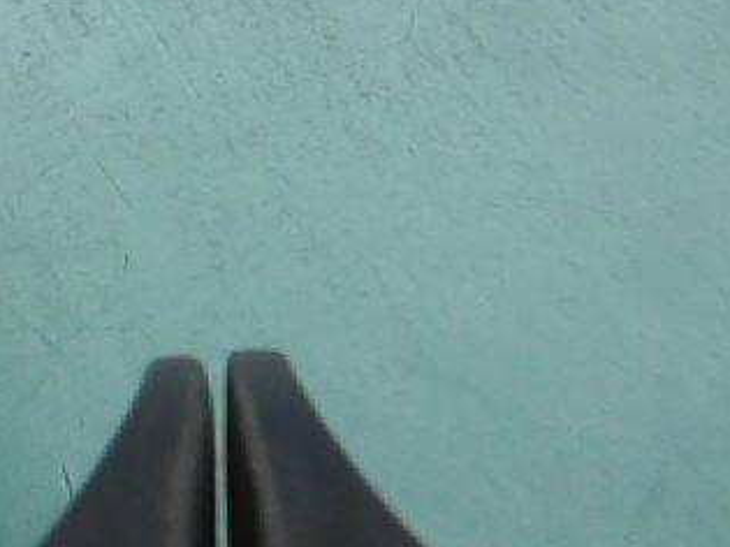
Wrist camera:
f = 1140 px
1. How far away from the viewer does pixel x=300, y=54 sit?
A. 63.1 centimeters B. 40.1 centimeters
B
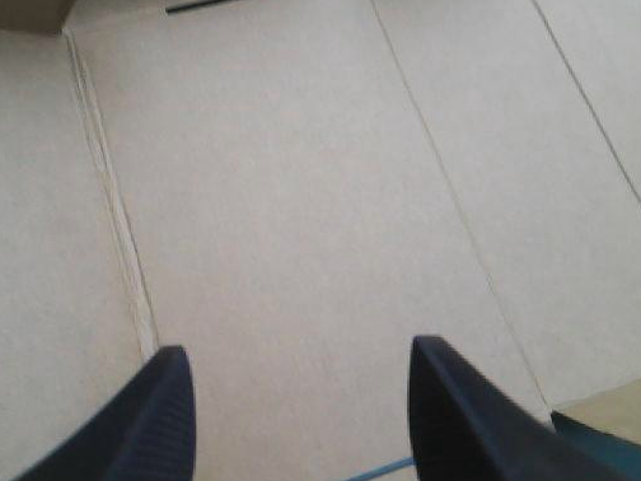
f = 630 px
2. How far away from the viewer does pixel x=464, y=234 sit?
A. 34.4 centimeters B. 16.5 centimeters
A
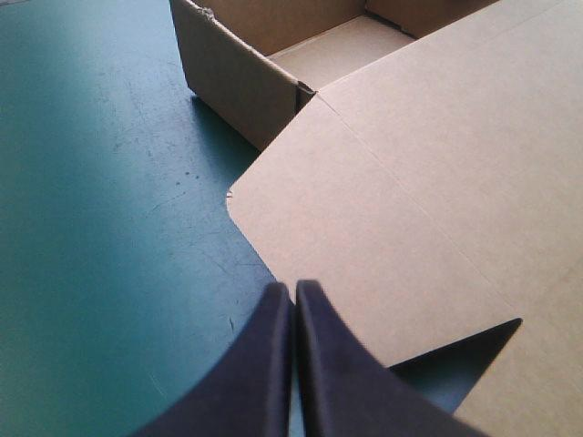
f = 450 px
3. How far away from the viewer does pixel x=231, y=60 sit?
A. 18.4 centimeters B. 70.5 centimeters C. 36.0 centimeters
C
